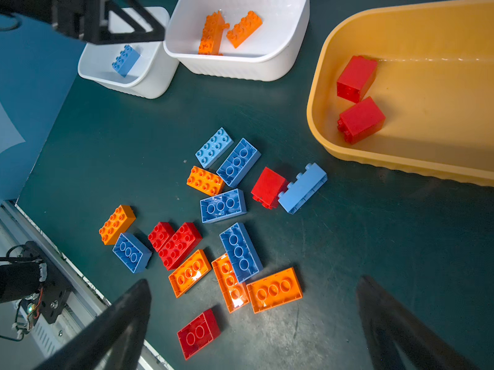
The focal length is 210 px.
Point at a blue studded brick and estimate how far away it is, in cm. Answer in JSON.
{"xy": [125, 59], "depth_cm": 48.0}
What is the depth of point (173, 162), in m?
0.384
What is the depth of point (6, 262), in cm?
43.3
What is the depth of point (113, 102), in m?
0.500
